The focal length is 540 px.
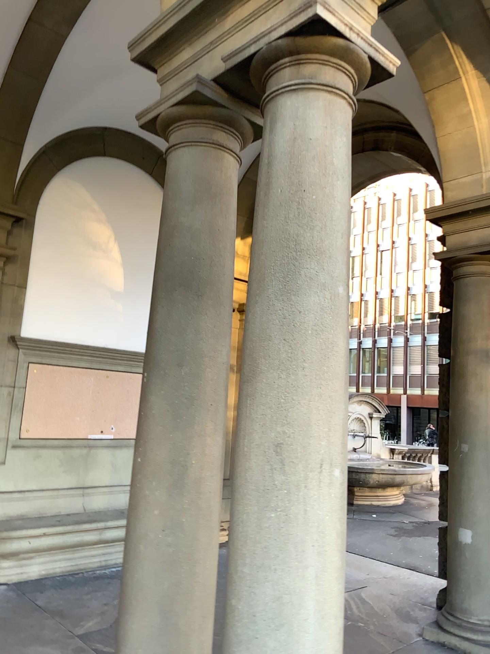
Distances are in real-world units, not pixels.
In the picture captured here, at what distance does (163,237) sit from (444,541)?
3.53 m

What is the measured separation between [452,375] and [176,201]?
313 centimetres

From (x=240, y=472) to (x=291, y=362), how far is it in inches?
16.2

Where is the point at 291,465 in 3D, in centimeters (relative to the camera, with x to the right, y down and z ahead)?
(16, 48, 179)

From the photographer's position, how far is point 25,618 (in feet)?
13.3

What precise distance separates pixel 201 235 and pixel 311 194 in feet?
2.24

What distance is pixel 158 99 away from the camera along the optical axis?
8.40ft

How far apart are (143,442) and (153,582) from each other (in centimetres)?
56

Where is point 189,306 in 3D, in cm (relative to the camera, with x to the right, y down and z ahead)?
(-25, -6, 241)

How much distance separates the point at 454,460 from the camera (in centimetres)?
437

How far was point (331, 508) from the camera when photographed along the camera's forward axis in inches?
70.5

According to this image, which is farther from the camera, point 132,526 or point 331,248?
point 132,526

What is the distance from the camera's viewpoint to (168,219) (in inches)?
98.0

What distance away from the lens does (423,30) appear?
433cm

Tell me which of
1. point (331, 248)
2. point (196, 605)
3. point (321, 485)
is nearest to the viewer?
point (321, 485)

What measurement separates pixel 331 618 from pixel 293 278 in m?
1.13

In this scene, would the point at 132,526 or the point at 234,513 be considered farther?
the point at 132,526

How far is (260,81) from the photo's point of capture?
2176 mm

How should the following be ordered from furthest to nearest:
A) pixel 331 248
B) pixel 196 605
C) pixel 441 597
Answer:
pixel 441 597 > pixel 196 605 > pixel 331 248

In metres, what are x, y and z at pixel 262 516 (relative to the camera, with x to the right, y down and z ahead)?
(0.06, 0.65, 1.78)

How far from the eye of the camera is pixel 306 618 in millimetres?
1713

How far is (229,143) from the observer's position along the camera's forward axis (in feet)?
8.40

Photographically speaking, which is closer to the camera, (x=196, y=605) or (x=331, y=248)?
(x=331, y=248)
